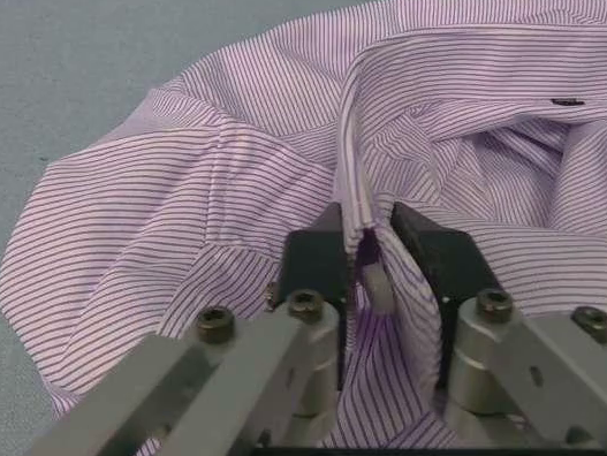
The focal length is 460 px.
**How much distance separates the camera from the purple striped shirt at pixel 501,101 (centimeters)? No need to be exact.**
22 centimeters

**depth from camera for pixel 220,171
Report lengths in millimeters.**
184 millimeters

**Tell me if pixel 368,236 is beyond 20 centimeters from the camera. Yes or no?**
no

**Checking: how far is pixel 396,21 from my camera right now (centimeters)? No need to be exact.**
22 centimeters

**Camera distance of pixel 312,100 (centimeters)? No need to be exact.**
22 centimeters

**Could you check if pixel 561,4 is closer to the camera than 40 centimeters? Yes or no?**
yes

